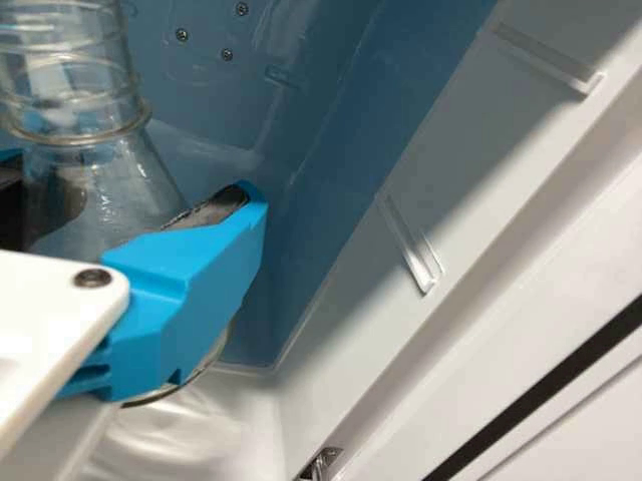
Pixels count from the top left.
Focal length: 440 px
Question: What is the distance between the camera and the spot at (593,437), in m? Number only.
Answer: 0.140

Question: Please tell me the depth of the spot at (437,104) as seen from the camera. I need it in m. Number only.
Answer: 0.201

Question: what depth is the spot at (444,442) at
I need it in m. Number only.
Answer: 0.178

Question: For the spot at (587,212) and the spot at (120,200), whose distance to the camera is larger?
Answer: spot at (587,212)

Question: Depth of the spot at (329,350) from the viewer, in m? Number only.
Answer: 0.242

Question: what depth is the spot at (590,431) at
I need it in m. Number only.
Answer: 0.141

